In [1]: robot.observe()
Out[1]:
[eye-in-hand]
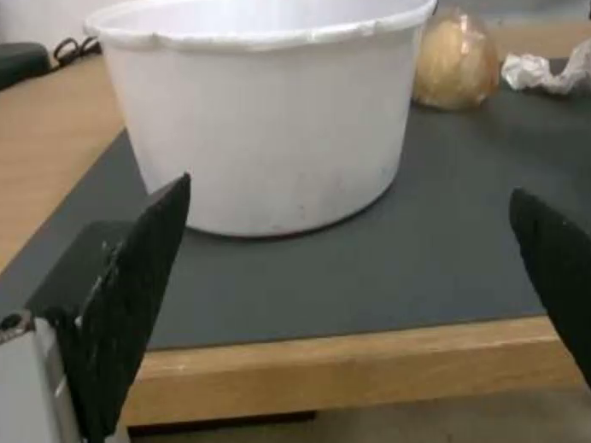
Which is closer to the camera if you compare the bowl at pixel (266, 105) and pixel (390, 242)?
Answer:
bowl at pixel (266, 105)
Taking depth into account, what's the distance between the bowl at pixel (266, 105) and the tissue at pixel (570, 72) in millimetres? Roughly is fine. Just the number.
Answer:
351
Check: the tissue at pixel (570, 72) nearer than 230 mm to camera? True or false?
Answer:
false
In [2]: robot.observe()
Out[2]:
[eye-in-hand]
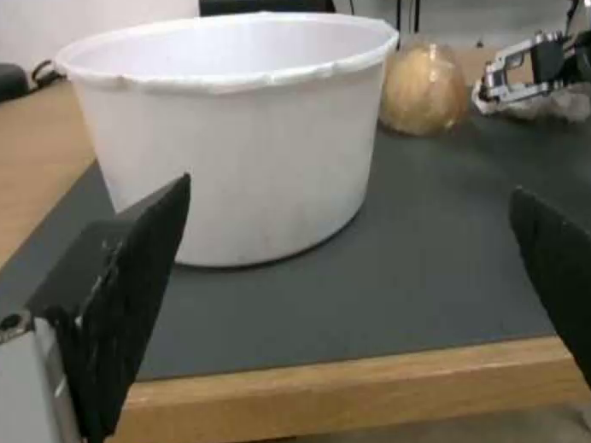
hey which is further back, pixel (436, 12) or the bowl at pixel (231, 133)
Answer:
pixel (436, 12)
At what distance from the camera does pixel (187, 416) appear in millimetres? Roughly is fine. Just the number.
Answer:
193
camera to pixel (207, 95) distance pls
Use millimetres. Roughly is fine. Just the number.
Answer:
194
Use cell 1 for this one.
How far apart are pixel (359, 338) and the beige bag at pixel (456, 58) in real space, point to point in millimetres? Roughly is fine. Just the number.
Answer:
266
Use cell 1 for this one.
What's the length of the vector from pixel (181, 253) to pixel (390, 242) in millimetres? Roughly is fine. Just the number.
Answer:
118
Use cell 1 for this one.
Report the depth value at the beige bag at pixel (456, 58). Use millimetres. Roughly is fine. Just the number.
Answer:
368
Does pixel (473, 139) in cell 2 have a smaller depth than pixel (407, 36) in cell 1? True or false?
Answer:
false
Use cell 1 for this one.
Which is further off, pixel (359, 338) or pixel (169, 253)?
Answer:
pixel (359, 338)
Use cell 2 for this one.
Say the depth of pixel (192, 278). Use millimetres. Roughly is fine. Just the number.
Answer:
245
